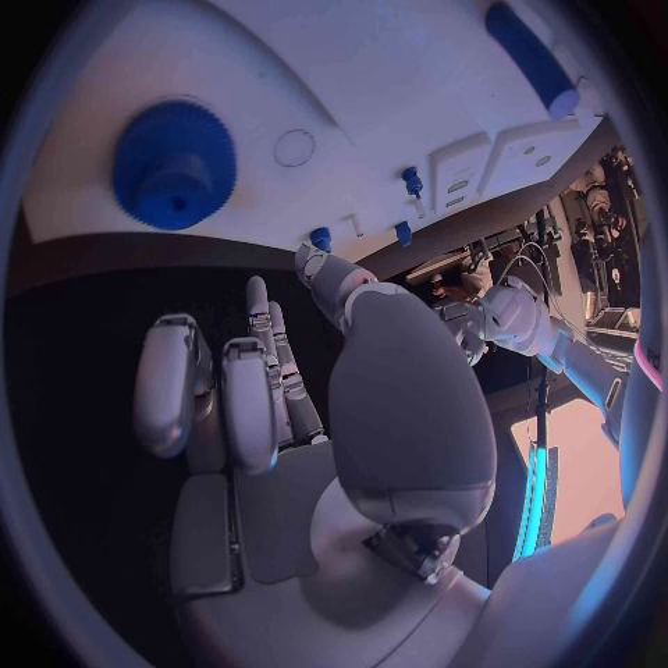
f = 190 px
Comparing the spot at pixel x=391, y=187 and the spot at pixel x=274, y=177, the smaller distance from the camera belongs to the spot at pixel x=274, y=177.
Comparing the spot at pixel x=473, y=290 and the spot at pixel x=475, y=185, the smaller distance from the camera belongs to the spot at pixel x=475, y=185.
Comparing the spot at pixel x=361, y=212 and the spot at pixel x=362, y=249, the smaller distance from the camera belongs to the spot at pixel x=361, y=212.
The spot at pixel x=260, y=220 lies at a distance from the spot at pixel x=362, y=249 of about 7.9 inches.
From the viewpoint of this photo, the spot at pixel x=260, y=220 is 5.4 inches away.
In the real scene, the spot at pixel x=274, y=177 and the spot at pixel x=391, y=187 are separated by 4.4 inches, point to point.
